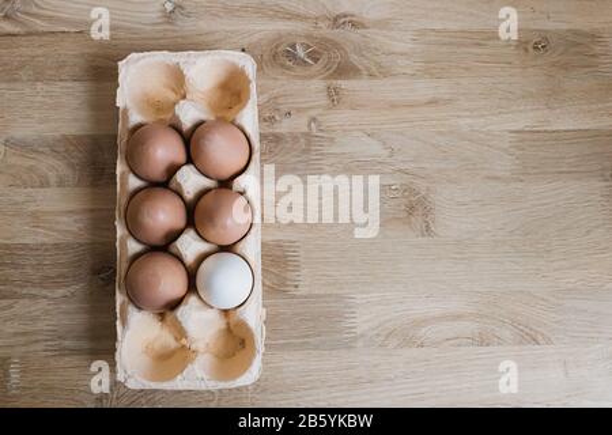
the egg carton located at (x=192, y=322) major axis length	25.3 cm
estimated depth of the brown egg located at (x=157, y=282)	69.5 cm
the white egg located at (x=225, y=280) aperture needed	4.1 cm
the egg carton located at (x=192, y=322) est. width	10.9 cm
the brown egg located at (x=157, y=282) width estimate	4.5 cm
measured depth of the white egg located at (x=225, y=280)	69.1 cm
